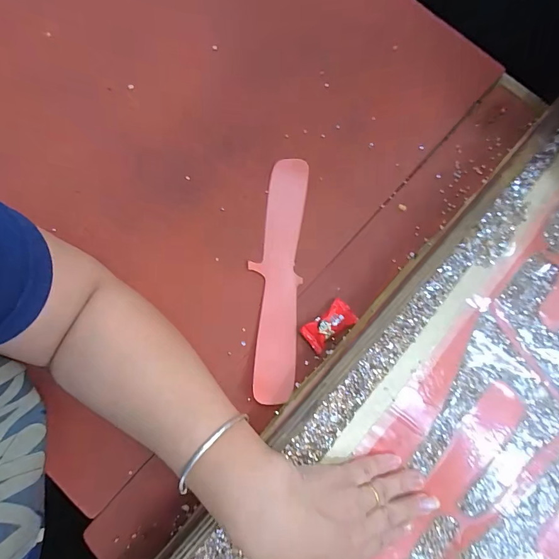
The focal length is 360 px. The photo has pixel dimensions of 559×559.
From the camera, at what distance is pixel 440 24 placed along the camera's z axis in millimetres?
393

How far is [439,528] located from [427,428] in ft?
0.26

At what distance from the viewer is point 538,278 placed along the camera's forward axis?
0.34 meters

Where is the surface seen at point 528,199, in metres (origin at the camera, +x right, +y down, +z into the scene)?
(0.234, -0.075, 0.342)

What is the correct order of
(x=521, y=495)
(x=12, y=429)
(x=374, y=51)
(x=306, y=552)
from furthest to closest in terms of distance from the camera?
(x=374, y=51) → (x=521, y=495) → (x=12, y=429) → (x=306, y=552)

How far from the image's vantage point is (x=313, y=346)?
0.33 meters

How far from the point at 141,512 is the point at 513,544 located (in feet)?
1.00

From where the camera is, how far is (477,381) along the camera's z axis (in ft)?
1.05

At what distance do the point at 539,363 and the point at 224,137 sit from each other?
356mm

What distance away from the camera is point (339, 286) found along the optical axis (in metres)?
0.34

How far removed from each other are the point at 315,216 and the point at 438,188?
0.13 meters

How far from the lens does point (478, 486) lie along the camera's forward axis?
0.30 meters

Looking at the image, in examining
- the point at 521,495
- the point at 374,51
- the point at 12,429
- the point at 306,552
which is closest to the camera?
the point at 306,552

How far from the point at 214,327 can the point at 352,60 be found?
1.051ft

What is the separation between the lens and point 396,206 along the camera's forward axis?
36.2 centimetres

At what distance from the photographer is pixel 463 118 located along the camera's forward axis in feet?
1.25

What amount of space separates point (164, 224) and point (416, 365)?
0.27m

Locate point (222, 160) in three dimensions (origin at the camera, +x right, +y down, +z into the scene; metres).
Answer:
(-0.055, -0.116, 0.353)

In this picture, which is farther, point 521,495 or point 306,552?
point 521,495

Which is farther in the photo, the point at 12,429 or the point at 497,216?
the point at 497,216

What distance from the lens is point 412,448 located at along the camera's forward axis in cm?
30.9

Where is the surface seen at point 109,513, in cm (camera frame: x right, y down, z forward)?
(-14.2, 19.5, 30.4)
